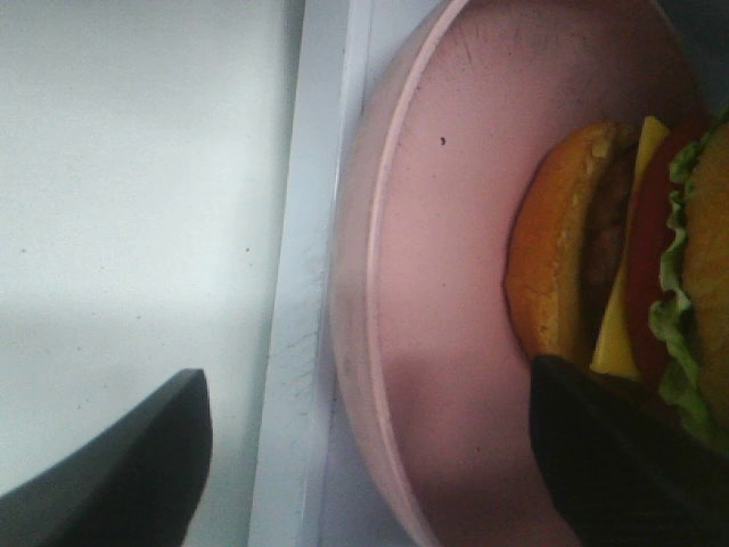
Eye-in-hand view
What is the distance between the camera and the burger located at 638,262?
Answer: About 19.1cm
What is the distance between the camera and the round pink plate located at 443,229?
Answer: About 19.6cm
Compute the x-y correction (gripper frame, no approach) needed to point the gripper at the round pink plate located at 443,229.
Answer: Right by 2.9cm, up by 0.9cm
